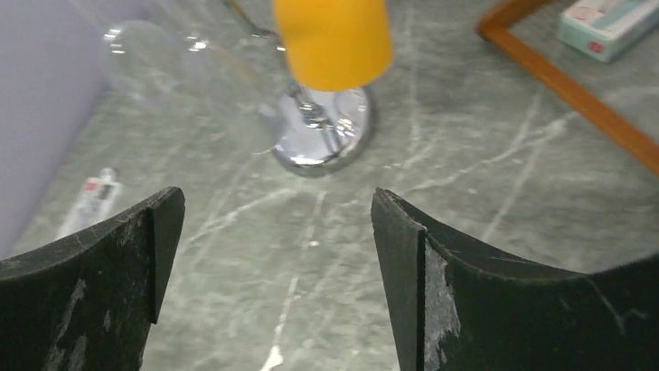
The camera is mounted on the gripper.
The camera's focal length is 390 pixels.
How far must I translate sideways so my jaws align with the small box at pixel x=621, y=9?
right by 32.5 cm
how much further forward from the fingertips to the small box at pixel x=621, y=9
26.8 cm
